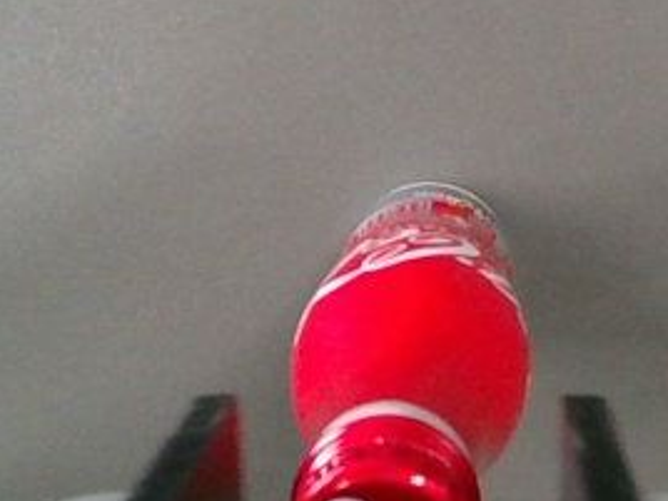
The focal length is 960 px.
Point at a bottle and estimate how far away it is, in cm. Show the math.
Position in the image: (412, 347)
Edge pixels: (296, 409), (517, 416)
Size in the image = √((517 − 296)² + (416 − 409)²) = 221 px
Physical size ≈ 4.0 cm
Distance = focal length × physical size / size in the image = 960 × 4.0 / 221 = 17.4 cm
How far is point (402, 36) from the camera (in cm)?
31.2
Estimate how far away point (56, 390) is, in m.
0.32
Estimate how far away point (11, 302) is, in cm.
31.8
